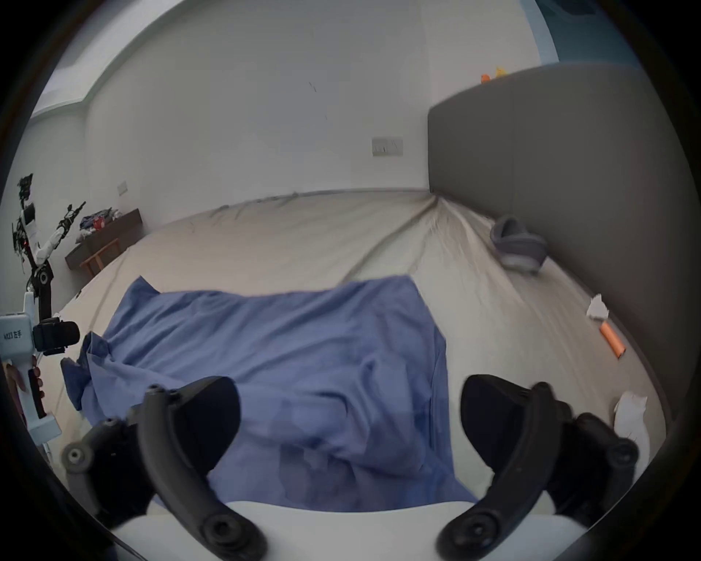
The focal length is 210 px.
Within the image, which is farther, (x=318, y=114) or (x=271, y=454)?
(x=318, y=114)

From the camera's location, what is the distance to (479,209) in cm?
63.0

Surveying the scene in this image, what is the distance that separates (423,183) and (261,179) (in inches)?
38.61

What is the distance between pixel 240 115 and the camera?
2.774 ft

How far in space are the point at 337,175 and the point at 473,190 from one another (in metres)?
0.758

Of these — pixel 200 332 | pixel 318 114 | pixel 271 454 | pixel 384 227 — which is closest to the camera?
pixel 271 454

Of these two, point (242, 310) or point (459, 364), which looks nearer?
point (459, 364)

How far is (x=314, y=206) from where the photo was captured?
2.702 ft

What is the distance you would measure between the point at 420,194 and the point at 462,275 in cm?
77.6

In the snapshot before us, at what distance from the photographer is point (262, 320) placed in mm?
247

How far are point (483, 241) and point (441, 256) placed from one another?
16.0 cm

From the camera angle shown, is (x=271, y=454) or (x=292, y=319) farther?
(x=292, y=319)

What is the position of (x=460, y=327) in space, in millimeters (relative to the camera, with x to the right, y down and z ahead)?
(139, 58, 234)

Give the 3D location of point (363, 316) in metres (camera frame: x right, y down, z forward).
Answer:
(0.015, 0.041, 0.237)

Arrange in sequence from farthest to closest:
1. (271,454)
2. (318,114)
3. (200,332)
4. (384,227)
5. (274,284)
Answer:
(318,114)
(384,227)
(274,284)
(200,332)
(271,454)

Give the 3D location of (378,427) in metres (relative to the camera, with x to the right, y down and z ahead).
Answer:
(0.022, 0.112, 0.132)

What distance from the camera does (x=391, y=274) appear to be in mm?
346

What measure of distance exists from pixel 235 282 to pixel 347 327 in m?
0.265

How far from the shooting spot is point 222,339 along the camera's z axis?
0.229 metres

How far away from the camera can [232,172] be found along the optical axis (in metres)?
1.042

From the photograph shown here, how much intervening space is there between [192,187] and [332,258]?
1363 mm

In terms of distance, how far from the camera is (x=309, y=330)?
0.230m

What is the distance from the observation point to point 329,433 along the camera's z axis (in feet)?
0.436
